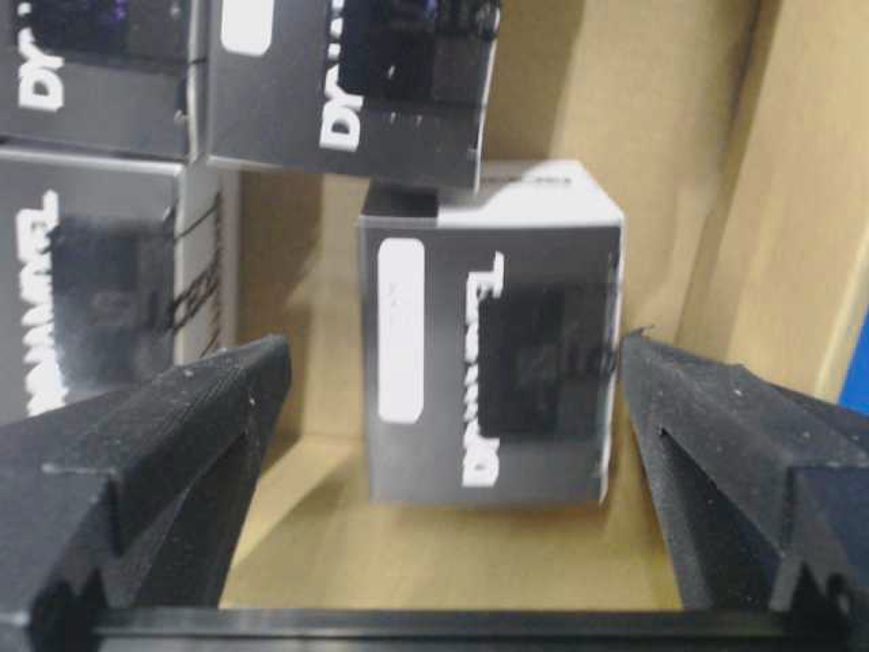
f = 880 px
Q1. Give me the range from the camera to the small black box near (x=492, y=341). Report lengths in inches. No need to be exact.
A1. 6 in

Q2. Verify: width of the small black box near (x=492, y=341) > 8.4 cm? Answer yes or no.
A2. No

